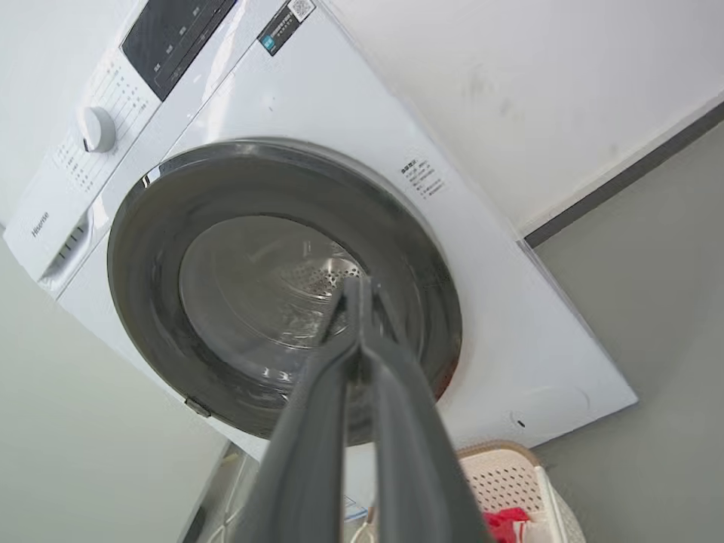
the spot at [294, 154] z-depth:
0.372 metres
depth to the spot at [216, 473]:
1.465 metres
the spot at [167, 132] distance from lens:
0.441 metres
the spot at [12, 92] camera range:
1.046 metres
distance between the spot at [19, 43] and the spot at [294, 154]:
1.221 metres
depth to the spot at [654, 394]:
0.573 metres
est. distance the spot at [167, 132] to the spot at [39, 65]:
0.993 metres
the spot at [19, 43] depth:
0.982 metres
